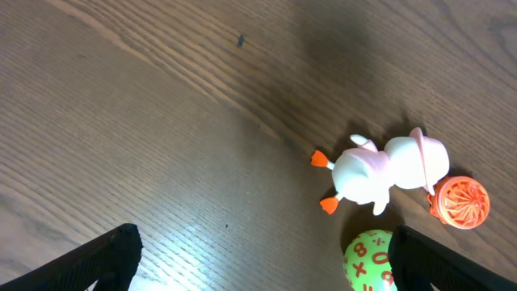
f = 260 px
To carry the ball near x=367, y=267 over to the orange spoked round toy near x=460, y=202, should the arm head toward the right side of the frame?
yes

If x runs from the photo's left edge rightward, is the ball near x=367, y=267's x minus the orange spoked round toy near x=460, y=202's x negative?
yes

If the gripper ignored the item closer to the image's top edge, which of the orange spoked round toy near x=460, y=202 or the ball near x=367, y=267 would it pick?
the ball

